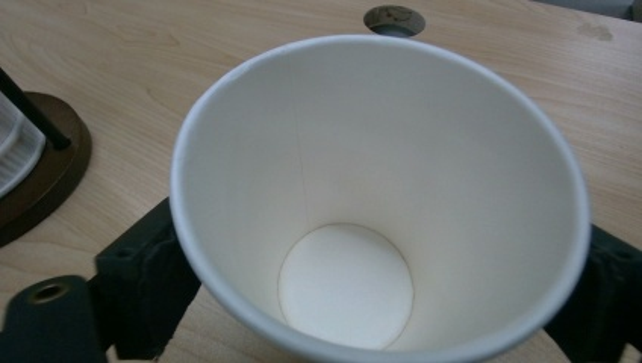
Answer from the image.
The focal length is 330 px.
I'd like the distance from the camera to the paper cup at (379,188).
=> ~4.2 inches
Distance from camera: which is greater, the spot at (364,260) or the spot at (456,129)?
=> The spot at (364,260)
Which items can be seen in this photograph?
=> The photograph shows a white cup, a light wooden surface with a round hole, black gripper parts, and part of an object with a dark brown round base.
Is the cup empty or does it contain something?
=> The cup is empty, and its bare bottom is visible.
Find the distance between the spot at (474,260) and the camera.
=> ~3.2 inches
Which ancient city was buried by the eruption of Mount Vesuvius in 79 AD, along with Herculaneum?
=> Pompeii
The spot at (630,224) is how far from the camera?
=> ~6.2 inches
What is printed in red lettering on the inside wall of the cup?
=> There is no red lettering on the inside wall of the cup, which is plain white.
